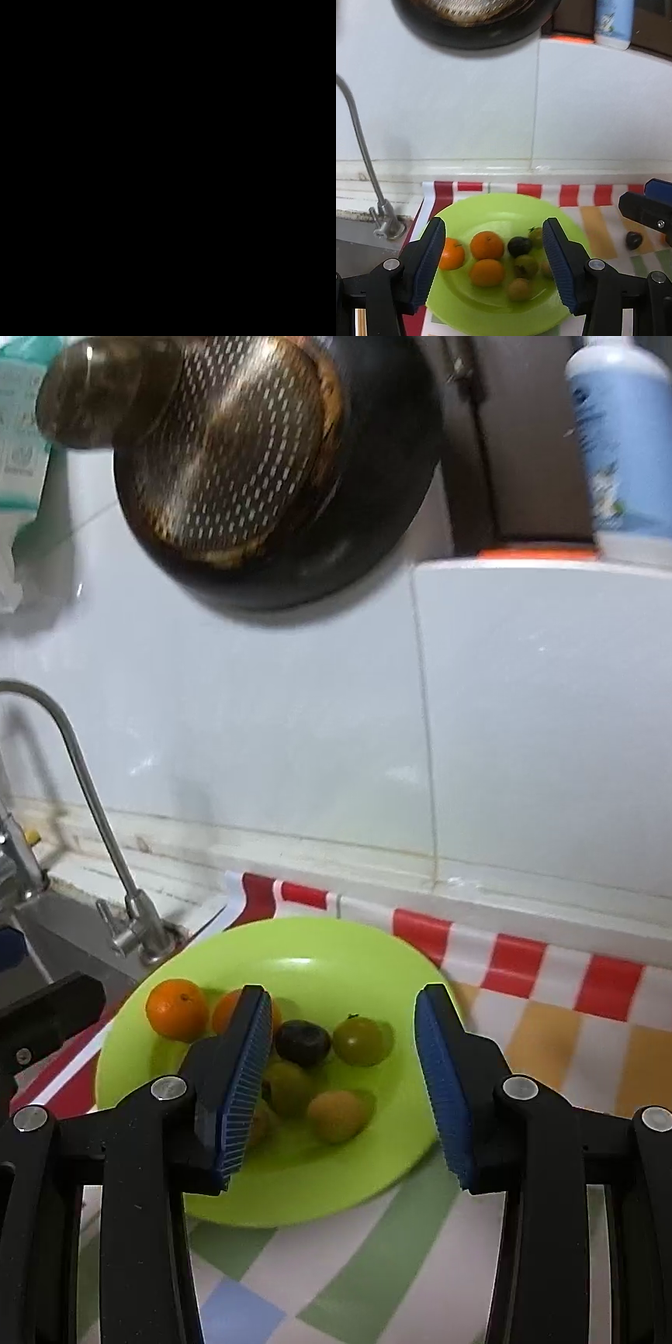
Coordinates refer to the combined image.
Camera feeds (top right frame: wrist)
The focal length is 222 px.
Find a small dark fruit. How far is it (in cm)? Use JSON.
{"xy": [633, 240], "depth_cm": 25.1}
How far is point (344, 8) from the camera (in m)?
0.21
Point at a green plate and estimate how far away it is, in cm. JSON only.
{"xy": [496, 321], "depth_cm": 18.2}
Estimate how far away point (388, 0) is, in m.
0.22
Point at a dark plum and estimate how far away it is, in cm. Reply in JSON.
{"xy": [519, 245], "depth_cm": 24.9}
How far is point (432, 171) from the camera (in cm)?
35.7
